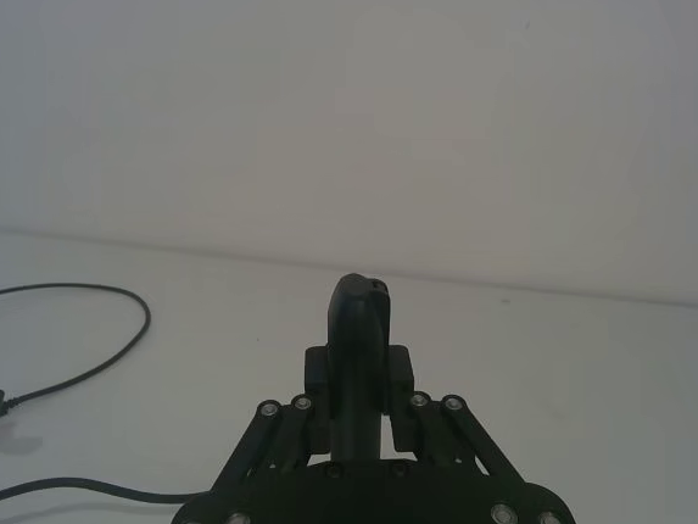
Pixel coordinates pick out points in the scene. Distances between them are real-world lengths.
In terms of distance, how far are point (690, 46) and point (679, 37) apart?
0.014m

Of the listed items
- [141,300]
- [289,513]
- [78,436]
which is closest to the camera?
[289,513]

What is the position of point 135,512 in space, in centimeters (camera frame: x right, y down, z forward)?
(-13.3, 15.6, 29.2)

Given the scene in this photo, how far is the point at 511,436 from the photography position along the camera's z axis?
362mm

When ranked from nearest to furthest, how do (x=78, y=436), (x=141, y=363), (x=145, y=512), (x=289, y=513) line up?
(x=289, y=513) → (x=145, y=512) → (x=78, y=436) → (x=141, y=363)

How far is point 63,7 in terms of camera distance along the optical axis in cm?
51.6

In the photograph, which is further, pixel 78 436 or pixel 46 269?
pixel 46 269

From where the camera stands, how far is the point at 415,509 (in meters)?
0.102

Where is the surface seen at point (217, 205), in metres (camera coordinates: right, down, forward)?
(-0.163, -0.070, 0.590)

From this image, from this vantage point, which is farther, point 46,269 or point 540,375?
point 46,269

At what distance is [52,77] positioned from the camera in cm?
55.2

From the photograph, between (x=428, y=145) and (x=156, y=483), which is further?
(x=428, y=145)

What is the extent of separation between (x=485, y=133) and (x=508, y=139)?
0.082ft

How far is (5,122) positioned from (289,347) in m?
0.482

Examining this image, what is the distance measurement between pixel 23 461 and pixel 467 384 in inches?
13.22

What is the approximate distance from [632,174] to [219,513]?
53.3 cm

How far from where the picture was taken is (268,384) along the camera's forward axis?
15.41 inches

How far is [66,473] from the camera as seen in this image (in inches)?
12.32

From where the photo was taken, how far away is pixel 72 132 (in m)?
0.578

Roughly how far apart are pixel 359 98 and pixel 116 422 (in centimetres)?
38.1

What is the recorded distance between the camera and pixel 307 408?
147 millimetres

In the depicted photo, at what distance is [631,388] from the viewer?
0.416 metres

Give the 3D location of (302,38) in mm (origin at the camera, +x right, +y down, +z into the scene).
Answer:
(-48, -230, 490)
